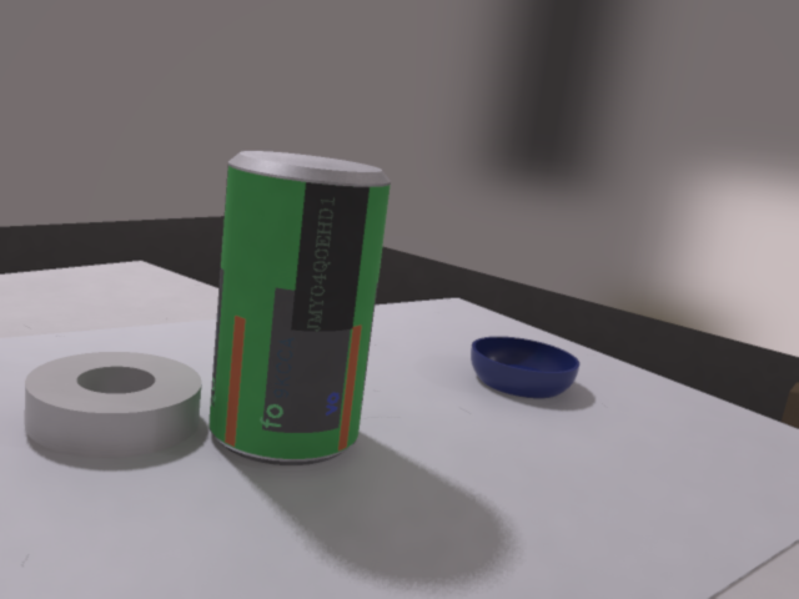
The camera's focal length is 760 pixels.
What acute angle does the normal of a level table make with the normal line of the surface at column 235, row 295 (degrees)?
approx. 90 deg
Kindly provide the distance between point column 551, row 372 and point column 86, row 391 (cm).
approx. 23.7 cm
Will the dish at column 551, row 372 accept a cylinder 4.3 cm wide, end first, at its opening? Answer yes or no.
yes
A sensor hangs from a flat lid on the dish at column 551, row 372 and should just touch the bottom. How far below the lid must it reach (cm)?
approx. 1.6 cm
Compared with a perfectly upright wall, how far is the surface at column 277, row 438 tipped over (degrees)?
approx. 0 deg
